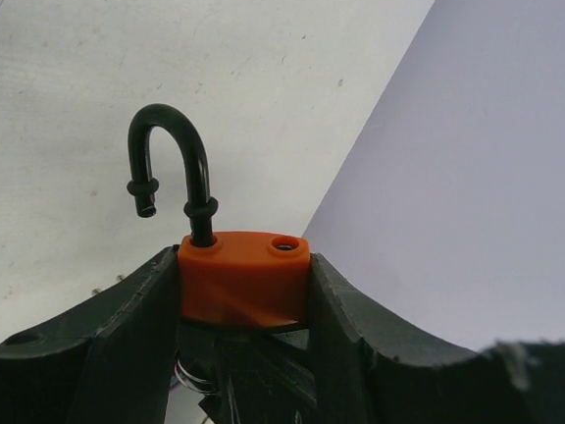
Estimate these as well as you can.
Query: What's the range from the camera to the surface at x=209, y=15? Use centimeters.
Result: 25.6cm
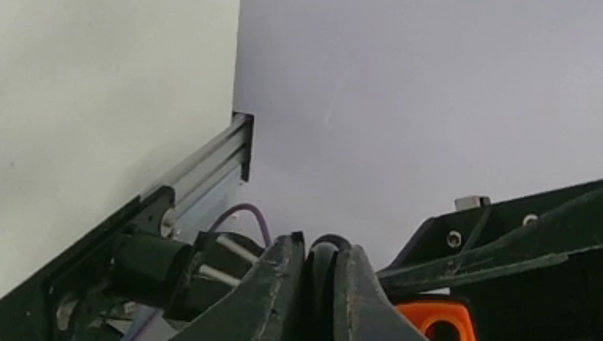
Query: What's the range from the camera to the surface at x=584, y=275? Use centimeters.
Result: 22.6cm
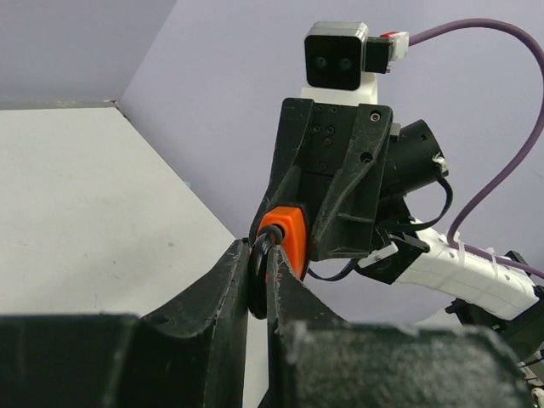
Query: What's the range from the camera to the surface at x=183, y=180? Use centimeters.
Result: 94.7cm
